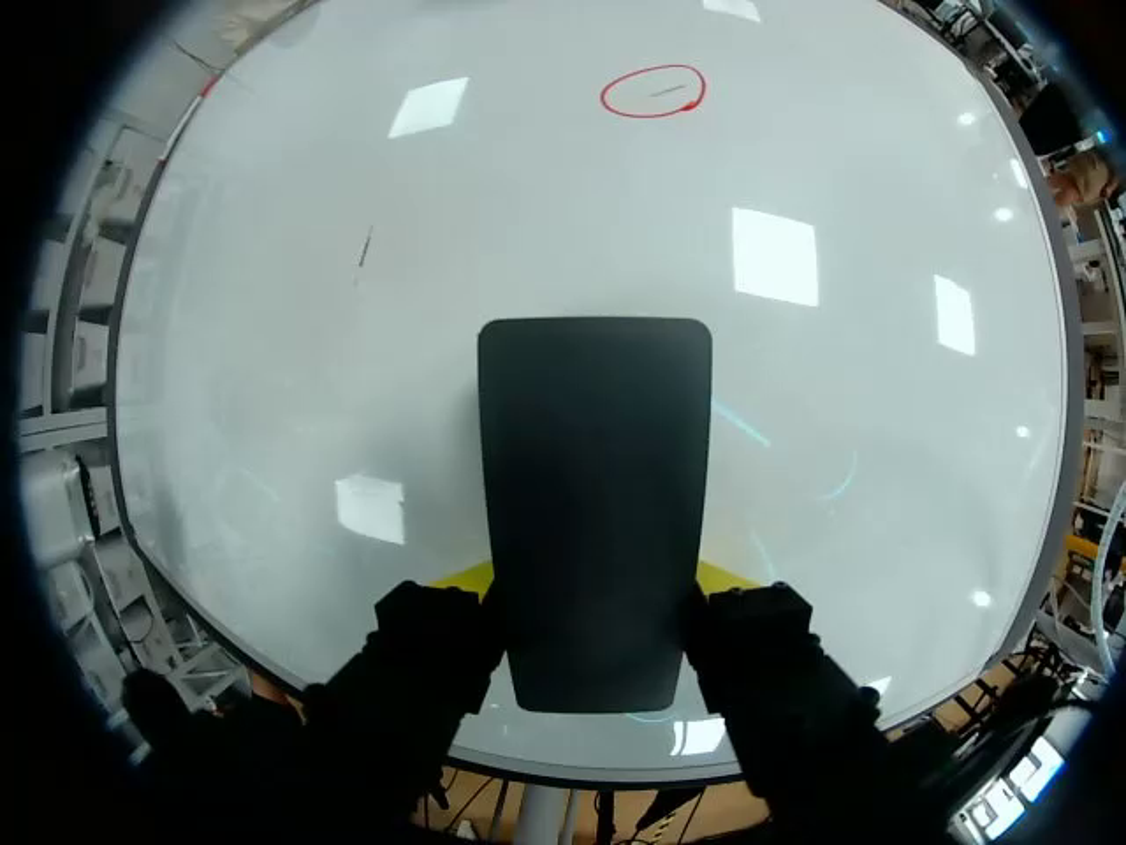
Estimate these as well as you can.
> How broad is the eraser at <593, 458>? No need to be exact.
5 centimeters
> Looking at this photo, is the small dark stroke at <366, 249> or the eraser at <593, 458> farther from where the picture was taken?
The small dark stroke
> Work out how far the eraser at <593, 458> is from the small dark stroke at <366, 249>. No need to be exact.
11 centimeters
